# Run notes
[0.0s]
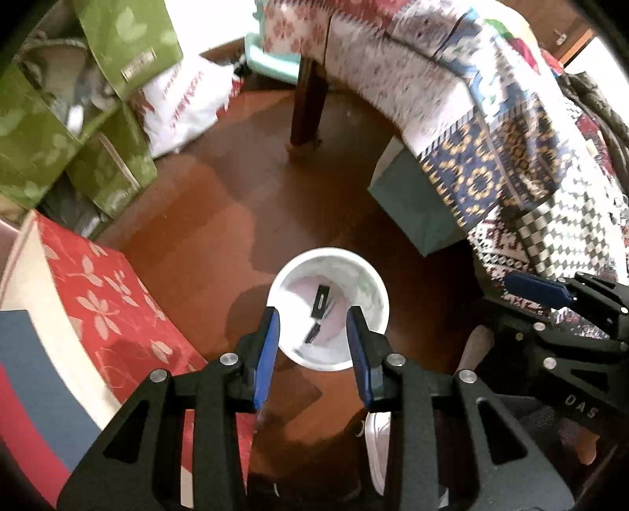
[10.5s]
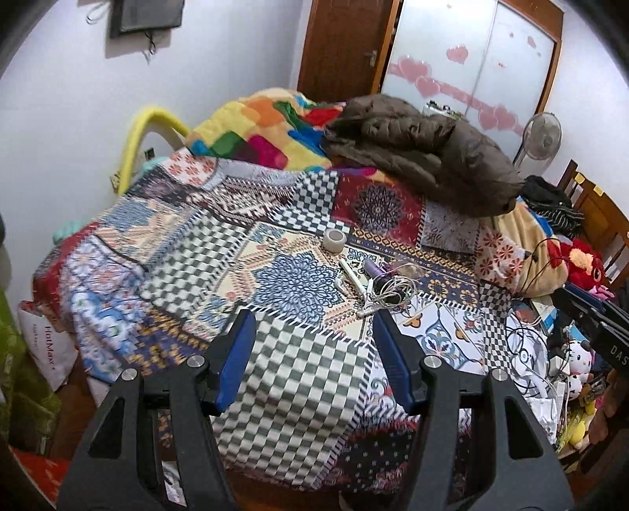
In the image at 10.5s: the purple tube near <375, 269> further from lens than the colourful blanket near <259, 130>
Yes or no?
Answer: No.
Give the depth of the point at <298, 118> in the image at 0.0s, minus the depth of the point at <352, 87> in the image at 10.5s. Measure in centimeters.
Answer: -168.1 centimeters.
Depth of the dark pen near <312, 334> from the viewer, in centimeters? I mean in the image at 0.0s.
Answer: 49.4 centimeters.
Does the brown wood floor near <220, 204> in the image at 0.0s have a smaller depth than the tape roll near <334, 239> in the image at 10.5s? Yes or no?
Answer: No.
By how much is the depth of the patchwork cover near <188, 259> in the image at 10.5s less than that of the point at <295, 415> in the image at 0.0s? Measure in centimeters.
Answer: 11.3 centimeters.
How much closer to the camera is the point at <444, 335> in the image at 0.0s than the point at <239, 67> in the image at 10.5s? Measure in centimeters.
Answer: 79.3 centimeters.
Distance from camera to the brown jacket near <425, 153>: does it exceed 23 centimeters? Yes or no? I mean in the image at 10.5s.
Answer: Yes.
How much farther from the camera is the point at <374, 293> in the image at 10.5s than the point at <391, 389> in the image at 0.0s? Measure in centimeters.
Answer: 28.8 centimeters.
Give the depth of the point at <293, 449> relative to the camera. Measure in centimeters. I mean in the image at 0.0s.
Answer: 44.8 centimeters.
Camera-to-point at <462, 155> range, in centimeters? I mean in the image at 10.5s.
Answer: 39.2 centimeters.
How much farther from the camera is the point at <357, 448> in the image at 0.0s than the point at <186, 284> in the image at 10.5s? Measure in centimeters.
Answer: 14.5 centimeters.
